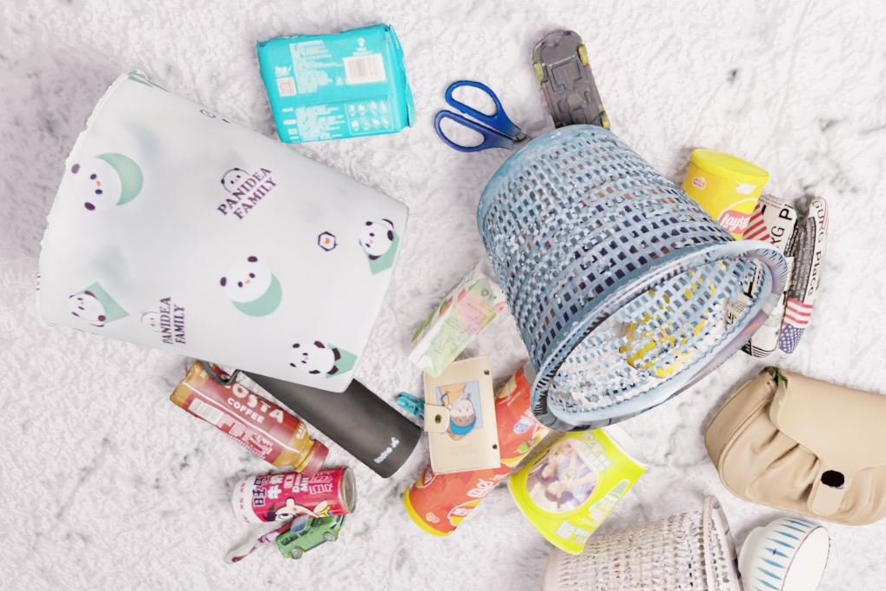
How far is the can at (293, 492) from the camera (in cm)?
91.0
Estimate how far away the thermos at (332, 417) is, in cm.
84.2
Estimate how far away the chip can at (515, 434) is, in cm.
86.1
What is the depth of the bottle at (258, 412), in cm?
86.6
